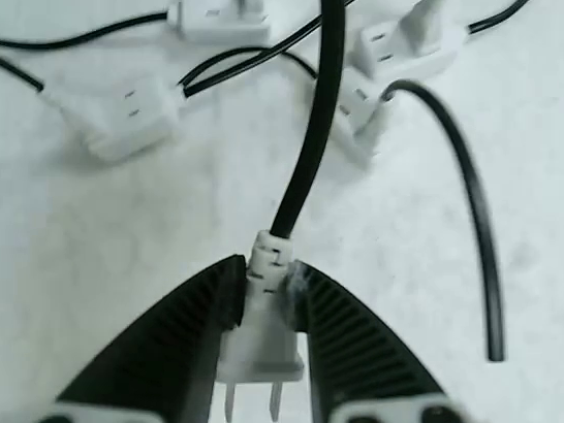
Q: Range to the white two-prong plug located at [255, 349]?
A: 12.9 centimetres
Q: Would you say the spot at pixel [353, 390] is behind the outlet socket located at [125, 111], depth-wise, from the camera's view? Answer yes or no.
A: no
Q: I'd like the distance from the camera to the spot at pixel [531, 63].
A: 24.3 centimetres
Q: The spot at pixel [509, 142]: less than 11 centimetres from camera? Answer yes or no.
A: no
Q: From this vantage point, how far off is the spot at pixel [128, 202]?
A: 25.8 centimetres
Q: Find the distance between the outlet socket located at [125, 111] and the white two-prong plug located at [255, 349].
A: 15.9 centimetres
